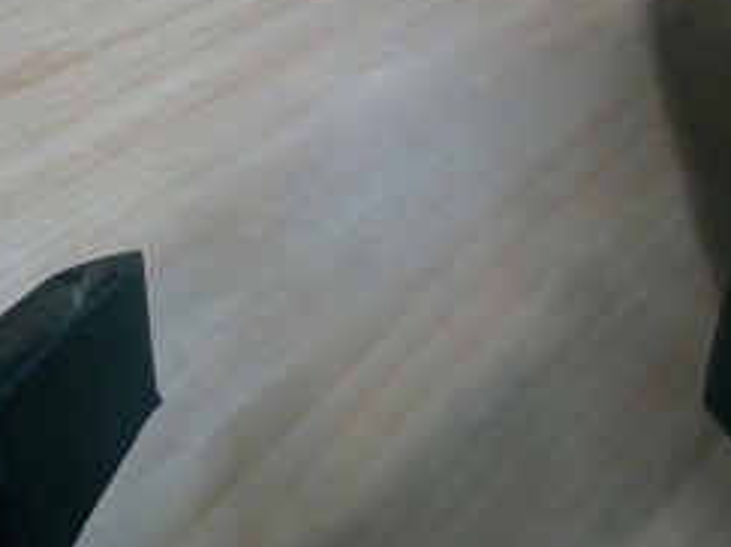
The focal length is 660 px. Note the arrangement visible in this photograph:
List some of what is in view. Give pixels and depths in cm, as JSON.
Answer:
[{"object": "bin wall", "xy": [717, 103], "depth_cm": 16.6}]

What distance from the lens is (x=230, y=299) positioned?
0.445 ft

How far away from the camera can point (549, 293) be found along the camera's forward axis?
142mm

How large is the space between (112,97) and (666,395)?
140 millimetres

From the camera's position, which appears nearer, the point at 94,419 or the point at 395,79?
the point at 94,419

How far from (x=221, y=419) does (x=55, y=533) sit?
2.07 inches

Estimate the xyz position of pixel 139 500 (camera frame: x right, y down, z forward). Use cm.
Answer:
(-4.1, 4.1, 11.9)

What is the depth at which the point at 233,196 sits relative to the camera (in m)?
0.145

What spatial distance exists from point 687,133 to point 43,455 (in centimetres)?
15.6

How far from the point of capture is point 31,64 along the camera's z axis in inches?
6.11

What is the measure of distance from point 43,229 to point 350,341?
6.9 centimetres

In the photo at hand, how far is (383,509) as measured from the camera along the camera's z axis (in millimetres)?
122

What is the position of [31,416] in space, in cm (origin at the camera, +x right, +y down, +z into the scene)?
(-3.5, 1.5, 6.9)

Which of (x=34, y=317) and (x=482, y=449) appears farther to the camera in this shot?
(x=482, y=449)

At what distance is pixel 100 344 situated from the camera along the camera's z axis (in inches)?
3.34

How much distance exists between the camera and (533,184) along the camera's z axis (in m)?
0.152

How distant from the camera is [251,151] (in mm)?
150

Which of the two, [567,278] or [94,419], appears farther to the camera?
[567,278]
